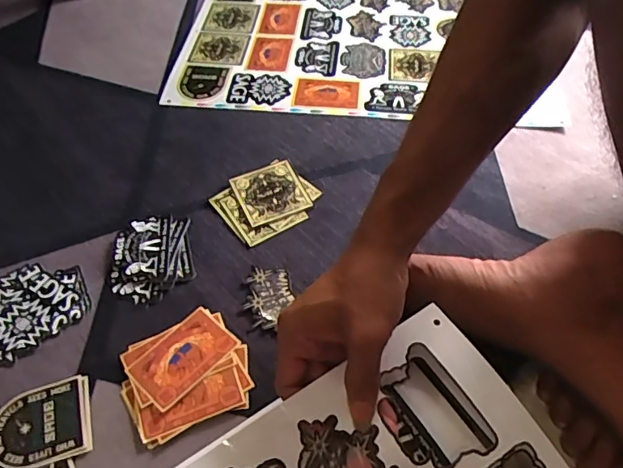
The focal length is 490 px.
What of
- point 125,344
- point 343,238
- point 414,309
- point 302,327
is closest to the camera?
point 302,327

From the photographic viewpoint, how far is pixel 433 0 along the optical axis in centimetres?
71.5

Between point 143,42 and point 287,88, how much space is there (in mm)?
214

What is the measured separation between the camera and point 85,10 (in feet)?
2.335

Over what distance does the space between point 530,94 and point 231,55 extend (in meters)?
0.414

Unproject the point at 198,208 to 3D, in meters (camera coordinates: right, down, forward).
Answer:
(-0.114, -0.026, 0.497)

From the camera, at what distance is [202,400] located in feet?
1.243

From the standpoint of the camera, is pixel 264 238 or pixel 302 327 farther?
pixel 264 238

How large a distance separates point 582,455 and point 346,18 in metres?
0.591

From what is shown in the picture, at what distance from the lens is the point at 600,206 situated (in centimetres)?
49.0

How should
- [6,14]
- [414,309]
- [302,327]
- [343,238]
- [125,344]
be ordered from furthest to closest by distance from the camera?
[6,14] → [343,238] → [125,344] → [414,309] → [302,327]

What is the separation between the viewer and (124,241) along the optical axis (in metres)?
0.469

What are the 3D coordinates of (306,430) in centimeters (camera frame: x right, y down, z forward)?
(-0.3, 12.6, 31.4)

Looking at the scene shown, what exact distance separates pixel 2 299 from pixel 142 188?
164mm

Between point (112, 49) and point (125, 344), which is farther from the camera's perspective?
point (112, 49)

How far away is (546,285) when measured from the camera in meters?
0.341

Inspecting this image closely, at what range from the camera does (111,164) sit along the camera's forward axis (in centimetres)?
53.1

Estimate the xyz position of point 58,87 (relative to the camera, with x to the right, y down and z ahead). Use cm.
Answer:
(-31.9, -18.4, 61.8)

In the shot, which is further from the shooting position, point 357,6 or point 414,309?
point 357,6

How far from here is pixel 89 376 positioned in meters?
0.398

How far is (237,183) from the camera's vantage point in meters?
0.510

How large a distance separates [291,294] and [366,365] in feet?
0.474

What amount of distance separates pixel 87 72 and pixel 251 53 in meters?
0.213
